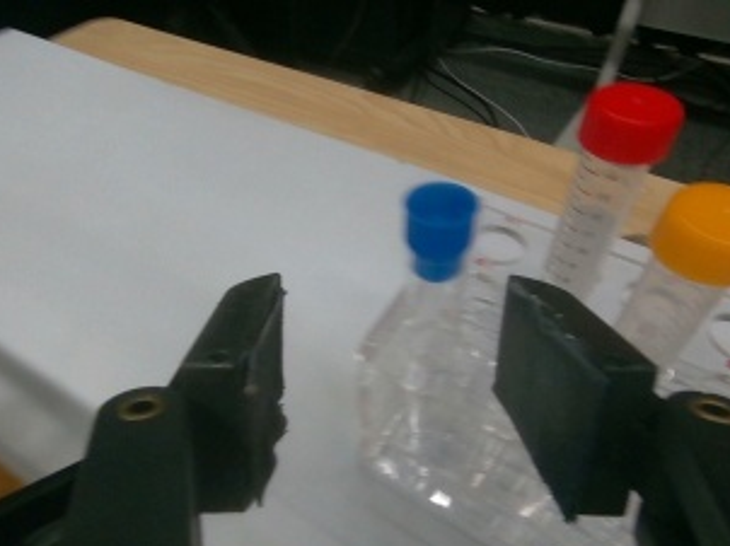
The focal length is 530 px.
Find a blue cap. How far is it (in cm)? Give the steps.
Location: (441, 204)
Edges: (442, 182), (442, 279)
Apparent size = 279 - 182 = 97 px
Real size ≈ 2.2 cm
Distance = focal length · real size / apparent size = 530 · 2.2 / 97 = 12.0 cm
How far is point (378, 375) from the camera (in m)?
0.144
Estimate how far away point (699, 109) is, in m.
1.507
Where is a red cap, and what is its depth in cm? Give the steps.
Location: (634, 114)
Edges: (620, 164), (642, 85)
Apparent size = √((642 - 620)² + (164 - 85)²) = 82 px
Real size ≈ 2.0 cm
Distance = focal length · real size / apparent size = 530 · 2.0 / 82 = 12.9 cm
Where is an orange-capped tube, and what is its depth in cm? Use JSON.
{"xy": [719, 228], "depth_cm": 10.2}
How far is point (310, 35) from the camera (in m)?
1.430
